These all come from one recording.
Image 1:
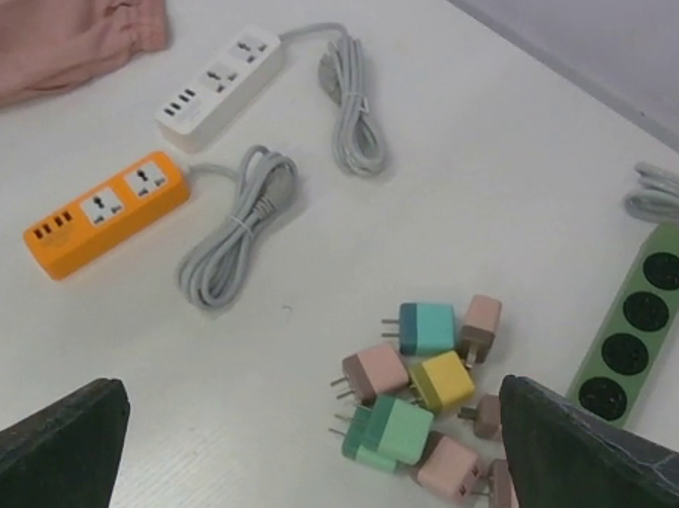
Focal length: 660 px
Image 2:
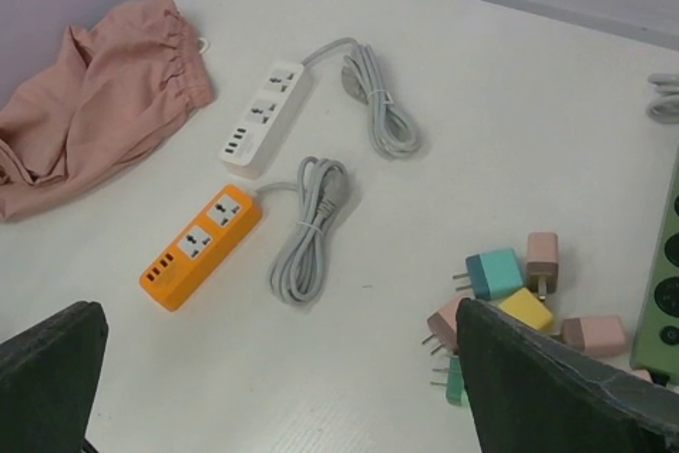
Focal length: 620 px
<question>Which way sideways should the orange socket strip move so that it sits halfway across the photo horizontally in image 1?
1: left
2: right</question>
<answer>2</answer>
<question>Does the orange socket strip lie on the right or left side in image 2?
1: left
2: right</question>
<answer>1</answer>
